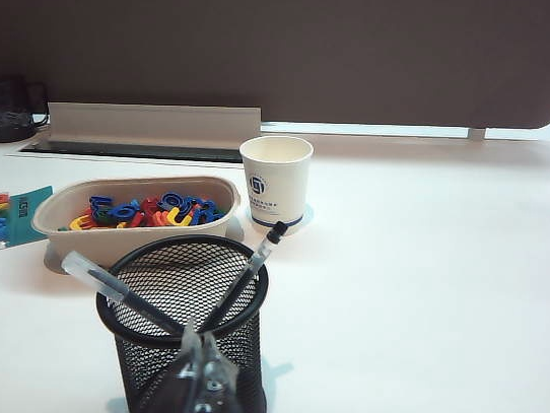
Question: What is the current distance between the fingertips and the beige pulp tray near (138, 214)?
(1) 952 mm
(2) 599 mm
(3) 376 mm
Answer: (3)

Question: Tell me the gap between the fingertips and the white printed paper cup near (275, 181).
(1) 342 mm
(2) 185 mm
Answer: (1)

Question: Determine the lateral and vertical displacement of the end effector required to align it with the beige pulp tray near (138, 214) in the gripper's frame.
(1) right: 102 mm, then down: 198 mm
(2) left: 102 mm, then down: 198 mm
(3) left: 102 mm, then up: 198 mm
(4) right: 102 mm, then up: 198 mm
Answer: (2)

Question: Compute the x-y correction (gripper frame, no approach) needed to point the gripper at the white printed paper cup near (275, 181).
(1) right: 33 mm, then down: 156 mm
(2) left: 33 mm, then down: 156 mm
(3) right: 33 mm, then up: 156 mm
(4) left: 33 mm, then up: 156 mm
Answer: (1)

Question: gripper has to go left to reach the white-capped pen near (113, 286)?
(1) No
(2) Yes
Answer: (2)

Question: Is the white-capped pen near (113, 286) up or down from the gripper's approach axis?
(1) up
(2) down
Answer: (2)

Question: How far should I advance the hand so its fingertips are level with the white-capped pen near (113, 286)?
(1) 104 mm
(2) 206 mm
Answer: (1)

